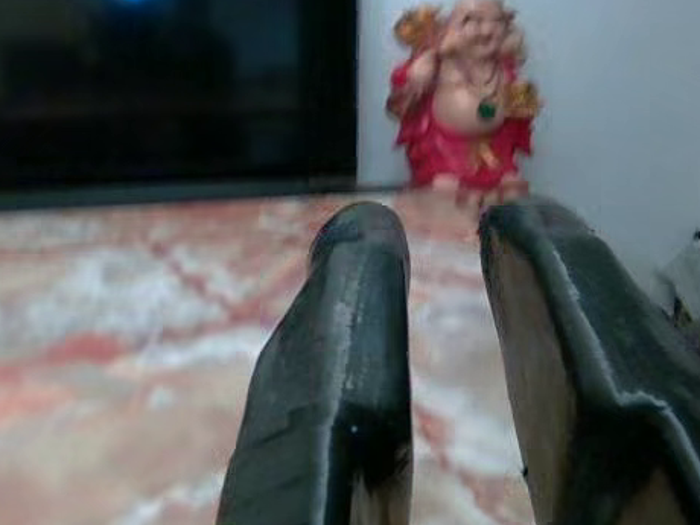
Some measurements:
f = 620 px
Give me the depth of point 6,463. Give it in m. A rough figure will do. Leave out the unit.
0.35

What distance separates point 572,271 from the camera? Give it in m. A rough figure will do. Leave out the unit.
0.07

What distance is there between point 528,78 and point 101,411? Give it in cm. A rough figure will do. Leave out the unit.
133

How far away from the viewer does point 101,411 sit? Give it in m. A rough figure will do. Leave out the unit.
0.39

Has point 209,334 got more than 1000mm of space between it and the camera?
No.

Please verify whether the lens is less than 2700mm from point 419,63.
Yes.

